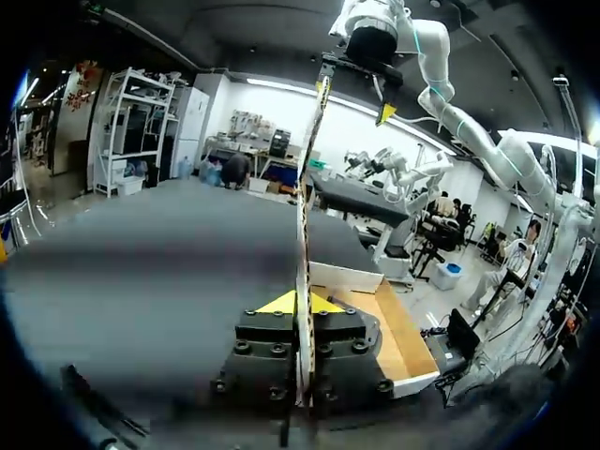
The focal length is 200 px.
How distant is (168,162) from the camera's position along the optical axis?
3.11 m

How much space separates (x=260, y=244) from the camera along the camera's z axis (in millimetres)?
376

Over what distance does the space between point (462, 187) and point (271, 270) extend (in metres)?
6.73

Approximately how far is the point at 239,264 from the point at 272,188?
4.13m

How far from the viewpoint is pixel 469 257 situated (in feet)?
11.99

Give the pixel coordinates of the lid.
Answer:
[302,235]

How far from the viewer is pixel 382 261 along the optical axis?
1.66 metres

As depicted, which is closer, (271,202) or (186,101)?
(271,202)

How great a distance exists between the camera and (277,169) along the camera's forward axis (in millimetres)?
4414

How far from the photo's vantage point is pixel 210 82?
3586 millimetres

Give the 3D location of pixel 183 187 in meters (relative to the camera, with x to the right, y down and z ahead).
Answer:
(-0.413, -0.116, 0.597)

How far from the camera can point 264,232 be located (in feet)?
1.43

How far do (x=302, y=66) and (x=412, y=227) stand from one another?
423.2cm

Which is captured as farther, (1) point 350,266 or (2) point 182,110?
(2) point 182,110

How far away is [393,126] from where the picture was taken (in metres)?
4.37

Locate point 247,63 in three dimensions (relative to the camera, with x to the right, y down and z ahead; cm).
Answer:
(-129.5, -379.1, 354.5)

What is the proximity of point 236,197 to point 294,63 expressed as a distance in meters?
4.64

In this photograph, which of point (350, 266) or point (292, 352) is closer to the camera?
point (292, 352)
